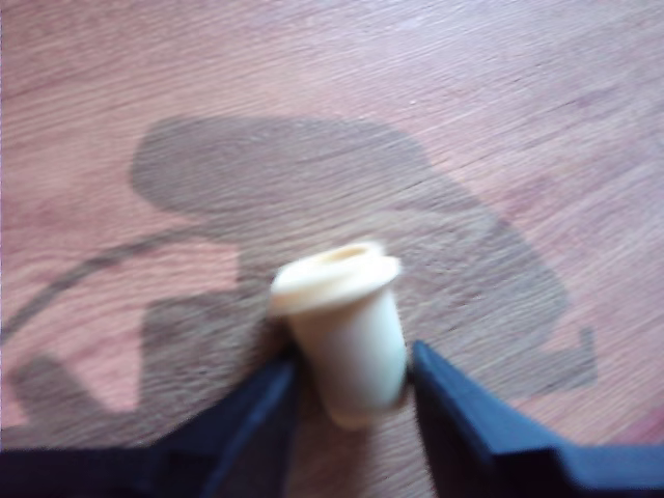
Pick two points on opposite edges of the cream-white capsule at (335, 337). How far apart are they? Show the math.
Real size ≈ 2.8 cm
Opposite edges: (295, 341), (402, 332)
Apparent size = √((402 - 295)² + (341 - 332)²) = 107 px
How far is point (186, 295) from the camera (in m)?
0.138
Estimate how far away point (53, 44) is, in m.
0.140
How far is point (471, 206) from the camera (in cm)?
16.7
